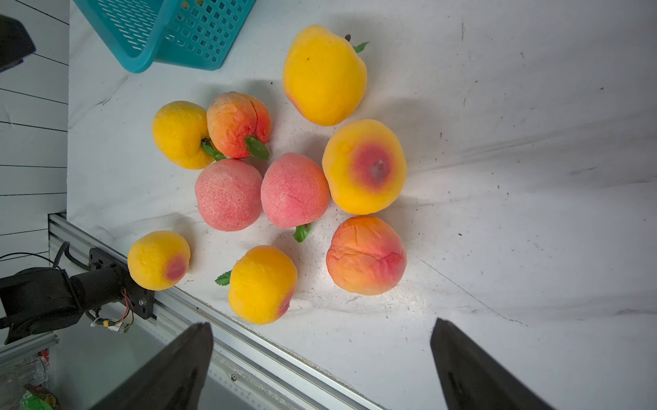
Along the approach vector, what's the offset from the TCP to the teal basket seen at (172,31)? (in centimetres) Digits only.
20.9
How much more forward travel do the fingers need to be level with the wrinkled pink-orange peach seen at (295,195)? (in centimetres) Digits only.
13.1
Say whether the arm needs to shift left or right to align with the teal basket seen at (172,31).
left
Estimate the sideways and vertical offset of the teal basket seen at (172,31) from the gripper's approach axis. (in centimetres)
left 14.7, up 12.9
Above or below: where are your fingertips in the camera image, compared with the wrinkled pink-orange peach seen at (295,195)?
below
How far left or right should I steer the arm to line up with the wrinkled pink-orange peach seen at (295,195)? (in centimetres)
left 2.4
